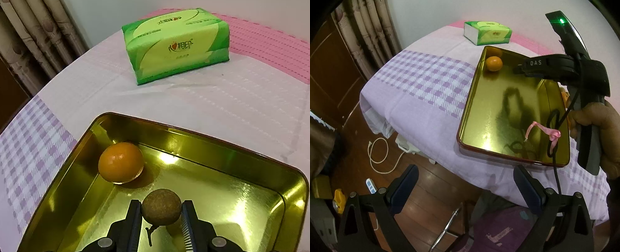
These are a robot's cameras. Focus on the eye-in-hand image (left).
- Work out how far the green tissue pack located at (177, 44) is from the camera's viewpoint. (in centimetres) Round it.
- Its depth is about 22 centimetres.
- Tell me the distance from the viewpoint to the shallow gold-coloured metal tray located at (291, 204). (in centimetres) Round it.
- 10 centimetres.
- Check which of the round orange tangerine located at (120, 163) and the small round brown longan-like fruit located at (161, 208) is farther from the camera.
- Looks like the round orange tangerine.
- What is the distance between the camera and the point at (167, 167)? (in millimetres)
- About 170 millimetres from the camera.
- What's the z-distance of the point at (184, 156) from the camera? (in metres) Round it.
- Roughly 0.16 metres from the viewpoint.
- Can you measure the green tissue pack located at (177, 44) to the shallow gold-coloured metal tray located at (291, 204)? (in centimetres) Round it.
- Straight line: 21 centimetres.
